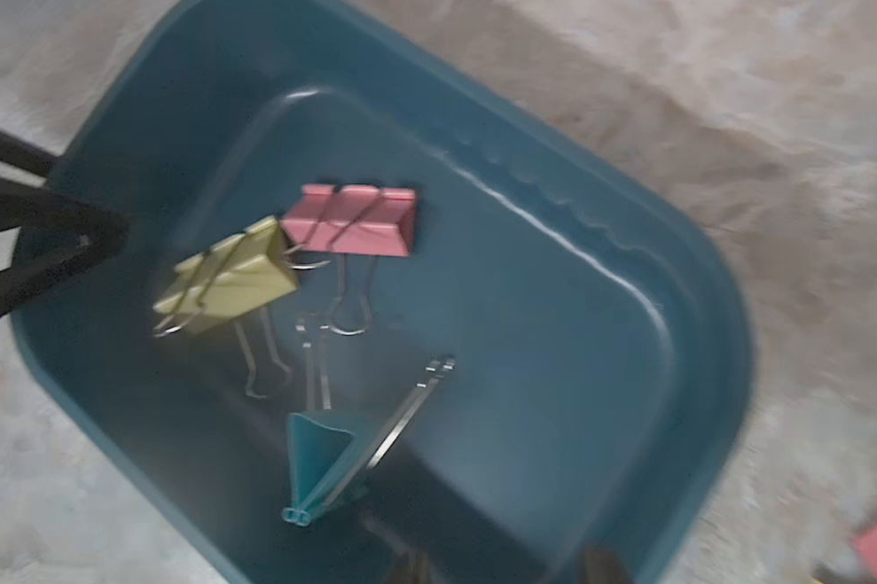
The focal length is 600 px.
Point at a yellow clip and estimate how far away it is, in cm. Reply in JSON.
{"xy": [230, 279], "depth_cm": 24.5}
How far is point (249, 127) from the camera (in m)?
0.278
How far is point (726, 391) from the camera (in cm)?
17.2
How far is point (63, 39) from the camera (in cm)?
32.2
